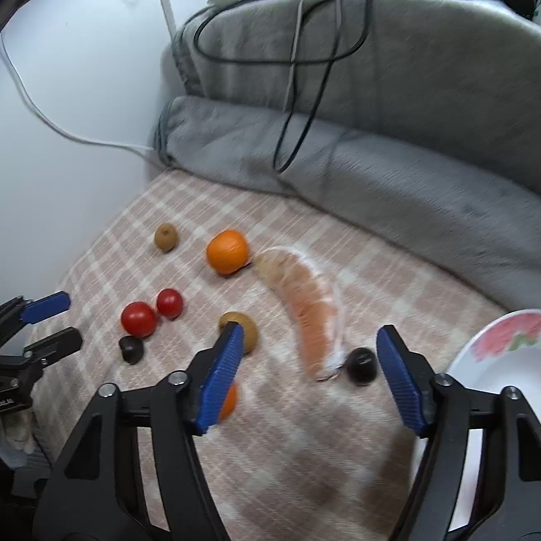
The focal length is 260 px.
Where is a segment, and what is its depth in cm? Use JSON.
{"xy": [310, 308], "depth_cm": 16.9}
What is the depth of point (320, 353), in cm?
15.2
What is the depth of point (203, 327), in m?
0.19
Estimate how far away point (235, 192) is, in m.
0.27
